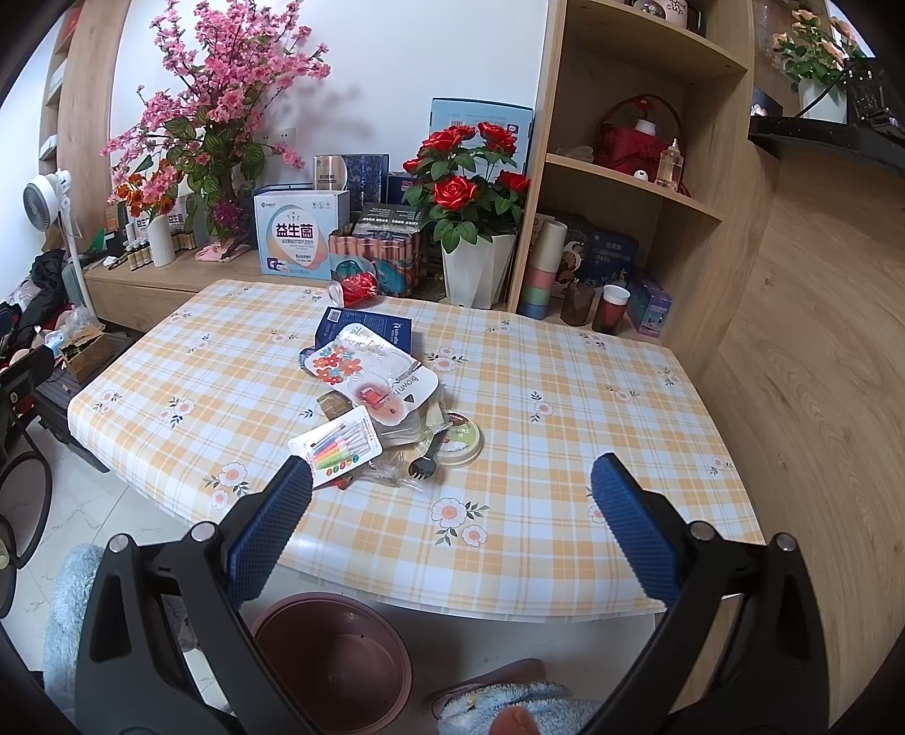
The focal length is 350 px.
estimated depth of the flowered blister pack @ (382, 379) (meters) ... 0.436
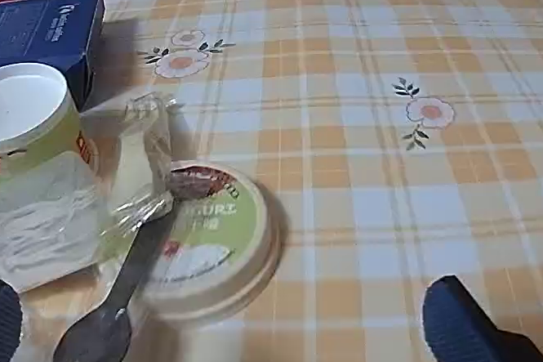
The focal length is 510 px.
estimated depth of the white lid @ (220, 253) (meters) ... 0.205
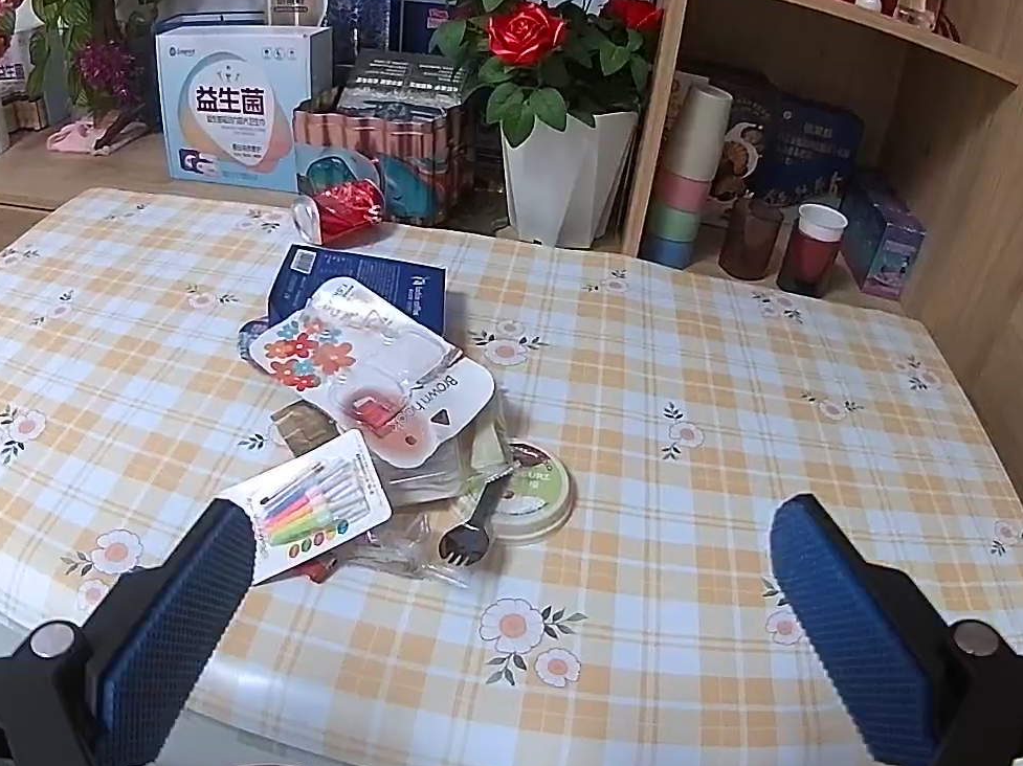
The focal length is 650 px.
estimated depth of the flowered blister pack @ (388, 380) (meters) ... 0.444
